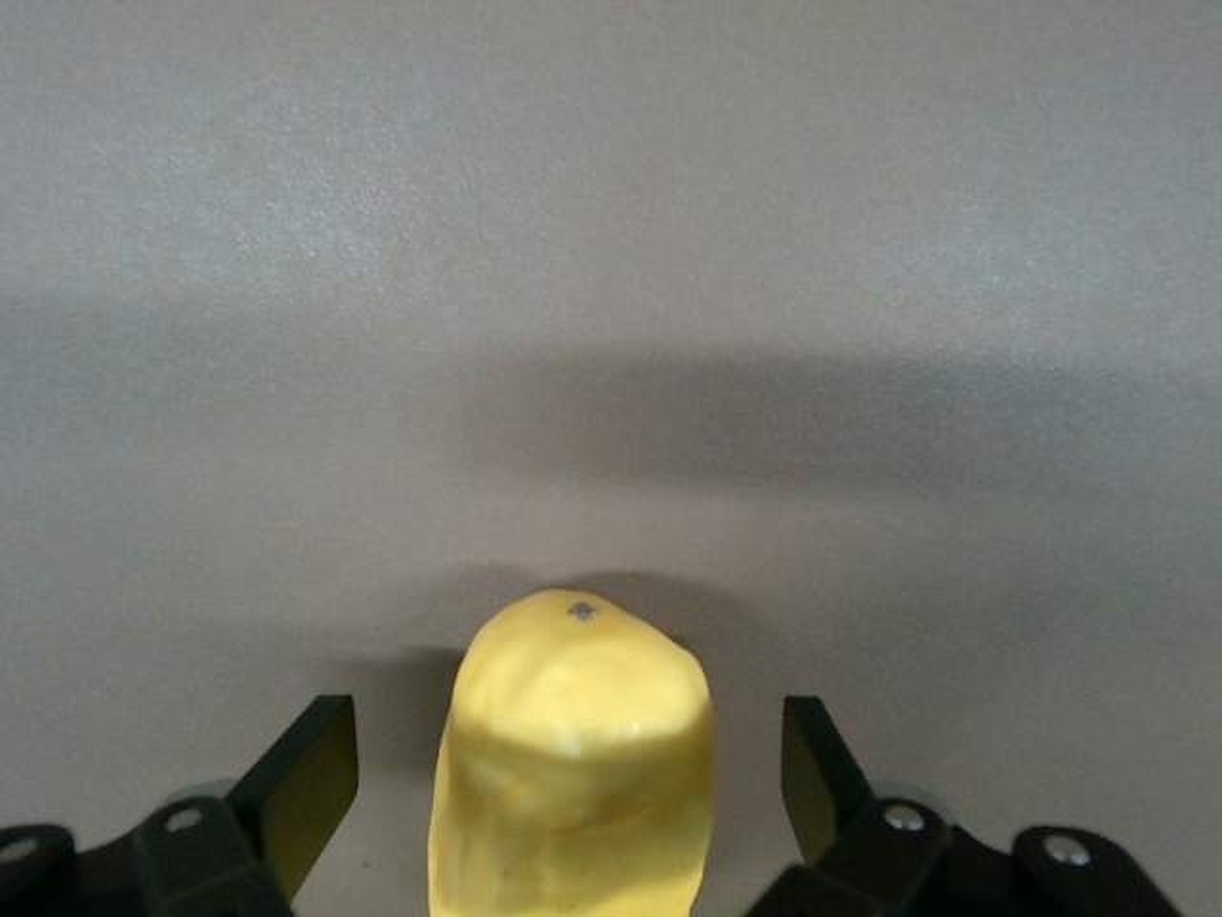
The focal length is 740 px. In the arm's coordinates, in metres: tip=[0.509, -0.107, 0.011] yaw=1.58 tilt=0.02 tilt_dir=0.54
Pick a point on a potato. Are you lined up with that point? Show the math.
Potato: pixel (573, 765)
Where the gripper would land: (570, 746)
Gap right in the image ≈ 0.003 m
Gap up in the image ≈ 0.011 m, ignoring height (the point only appears below the landing spot because of the viewpoint)
Image right, in the arm's axes = (cos(yaw), sin(yaw)) = (cos(1.58), sin(1.58)) = (-0.009, 1.000)
Image up, in the arm's axes = (-sin(yaw), cos(yaw)) = (-1.000, -0.009)
Move = gap right × image right + gap up × image up = 0.003 × (-0.009, 1.000) + 0.011 × (-1.000, -0.009) = (-0.011, 0.003) m
Target = tip + move = (0.509, -0.107) + (-0.011, 0.003) = (0.498, -0.104) m
Length of the move = √((-0.011)² + 0.003²) = 0.011 m
Lined up (within 0.02 m)? 0.011 < 0.02, so yes
